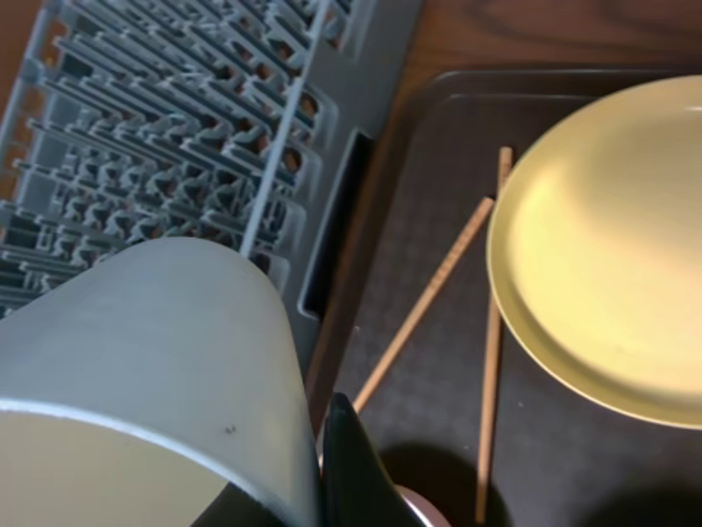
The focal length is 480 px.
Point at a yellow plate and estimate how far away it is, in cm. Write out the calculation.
Position in the image: (633, 232)
Opposite edges: (633, 88), (633, 415)
Apparent size = 415 - 88 = 327 px
Actual size ≈ 18.3 cm
Distance = focal length × actual size / apparent size = 480 × 18.3 / 327 = 26.9 cm
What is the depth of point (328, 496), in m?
0.07
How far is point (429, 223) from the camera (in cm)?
34.7
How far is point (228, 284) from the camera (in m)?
0.12
